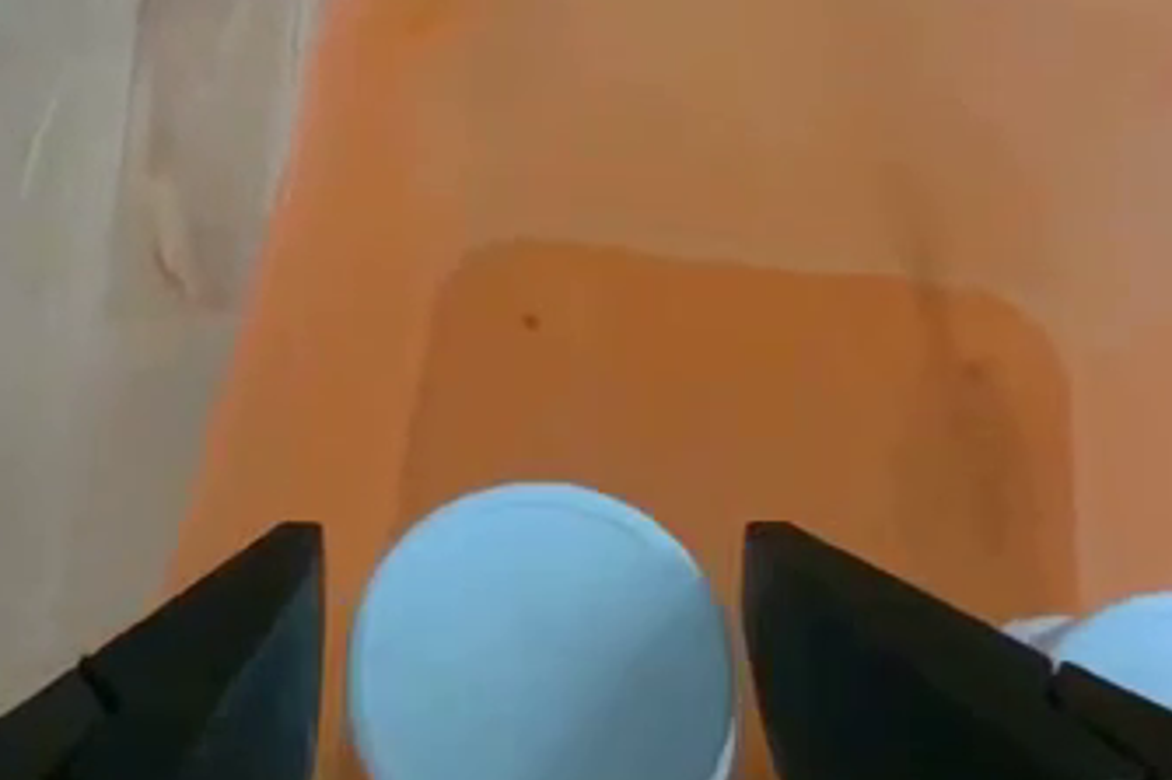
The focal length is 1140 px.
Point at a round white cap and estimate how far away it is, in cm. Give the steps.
Position in the image: (540, 641)
Endpoints: (351, 696), (732, 696)
Size in the image = 732 - 351 = 381 px
Physical size ≈ 3.4 cm
Distance = focal length * physical size / size in the image = 1140 * 3.4 / 381 = 10.2 cm
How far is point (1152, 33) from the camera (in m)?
0.159
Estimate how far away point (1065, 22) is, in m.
0.156
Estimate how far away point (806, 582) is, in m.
0.091
